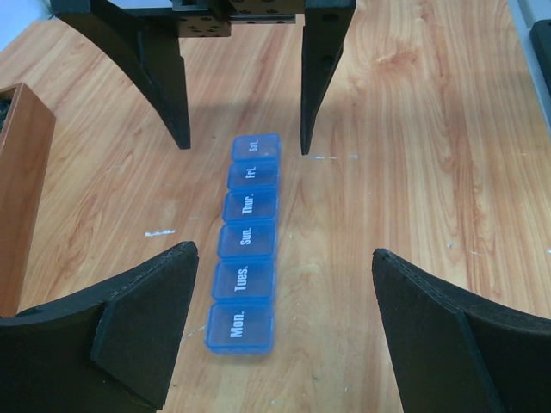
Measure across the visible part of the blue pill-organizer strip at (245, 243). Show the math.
Actual size ≈ 4.0 cm
Edges: (219, 242), (276, 245)
Size in pixels = √((276 - 219)² + (245 - 242)²) = 57 px
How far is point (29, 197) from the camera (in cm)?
30.6
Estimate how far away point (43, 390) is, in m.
0.062
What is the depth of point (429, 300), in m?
0.089
